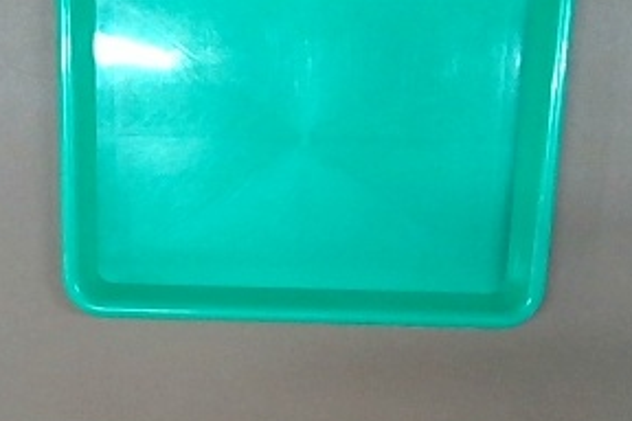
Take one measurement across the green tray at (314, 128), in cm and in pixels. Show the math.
True size ≈ 33.4 cm
Edge pixels: (62, 129), (558, 136)
Apparent size = √((558 − 62)² + (136 − 129)²) = 496 px
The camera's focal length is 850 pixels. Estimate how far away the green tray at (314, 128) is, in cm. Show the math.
Distance = focal length × true size / apparent size = 850 × 33.4 / 496 = 57.2 cm
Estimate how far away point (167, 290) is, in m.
0.619
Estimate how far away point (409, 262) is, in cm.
61.3
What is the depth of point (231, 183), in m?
0.604
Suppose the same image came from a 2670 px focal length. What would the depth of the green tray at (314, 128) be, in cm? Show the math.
Distance = focal length × true size / apparent size = 2670 × 33.4 / 496 = 179.8 cm
